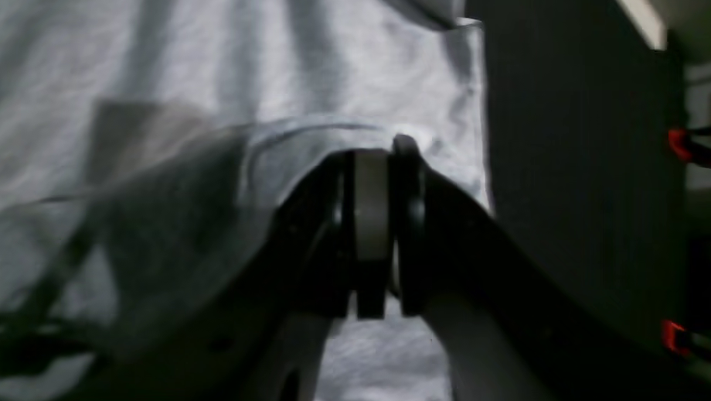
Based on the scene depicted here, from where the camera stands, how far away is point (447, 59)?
0.971ft

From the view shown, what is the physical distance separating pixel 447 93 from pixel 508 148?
0.08m

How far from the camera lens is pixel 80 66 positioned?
165 millimetres

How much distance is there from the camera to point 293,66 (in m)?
0.22

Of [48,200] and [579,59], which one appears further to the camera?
[579,59]

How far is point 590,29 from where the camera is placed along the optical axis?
1.452 feet

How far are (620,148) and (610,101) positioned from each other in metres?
0.05

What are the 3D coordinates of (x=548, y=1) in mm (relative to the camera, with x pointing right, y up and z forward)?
(189, 193, 390)

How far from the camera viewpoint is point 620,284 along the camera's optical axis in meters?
0.42

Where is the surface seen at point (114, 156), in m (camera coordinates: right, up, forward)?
(-0.093, 0.017, 0.170)

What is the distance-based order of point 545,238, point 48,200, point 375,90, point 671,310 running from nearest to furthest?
point 48,200 → point 375,90 → point 545,238 → point 671,310

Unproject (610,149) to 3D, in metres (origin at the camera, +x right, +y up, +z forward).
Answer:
(0.277, 0.055, 0.440)

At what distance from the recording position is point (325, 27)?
0.762 ft

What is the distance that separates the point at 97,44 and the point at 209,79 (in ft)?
0.14

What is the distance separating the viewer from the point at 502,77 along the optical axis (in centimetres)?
33.3

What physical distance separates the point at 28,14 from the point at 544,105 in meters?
0.36

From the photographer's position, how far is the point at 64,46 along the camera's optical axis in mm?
162

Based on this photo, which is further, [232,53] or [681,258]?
[681,258]

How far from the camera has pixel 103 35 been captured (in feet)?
0.56

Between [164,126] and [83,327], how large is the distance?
0.08 meters

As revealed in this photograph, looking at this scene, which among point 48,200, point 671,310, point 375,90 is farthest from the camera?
point 671,310

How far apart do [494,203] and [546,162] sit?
3.49 inches

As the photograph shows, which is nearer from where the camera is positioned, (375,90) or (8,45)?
(8,45)
